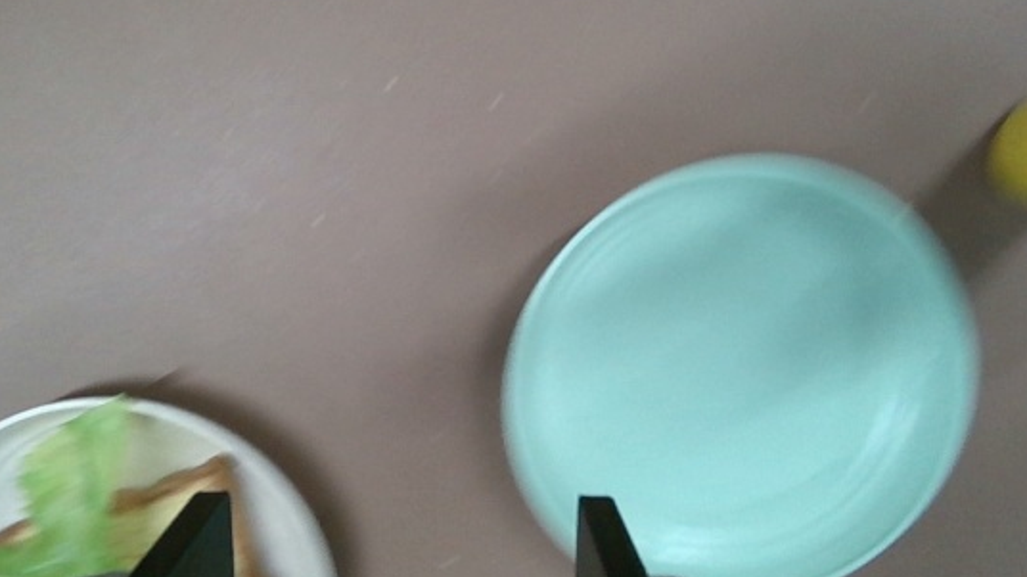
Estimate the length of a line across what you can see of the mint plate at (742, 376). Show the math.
Physical size ≈ 19.9 cm
Opposite edges: (527, 301), (961, 448)
Size in the image = √((961 - 527)² + (448 - 301)²) = 458 px
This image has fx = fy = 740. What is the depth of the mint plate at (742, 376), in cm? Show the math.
Depth = focal length · physical size / size in the image = 740 · 19.9 / 458 = 32.2 cm
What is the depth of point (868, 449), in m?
0.34
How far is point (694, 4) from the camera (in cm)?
31.9
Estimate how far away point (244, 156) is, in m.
0.33
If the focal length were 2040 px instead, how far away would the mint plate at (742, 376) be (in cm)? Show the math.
Depth = focal length · physical size / size in the image = 2040 · 19.9 / 458 = 88.6 cm
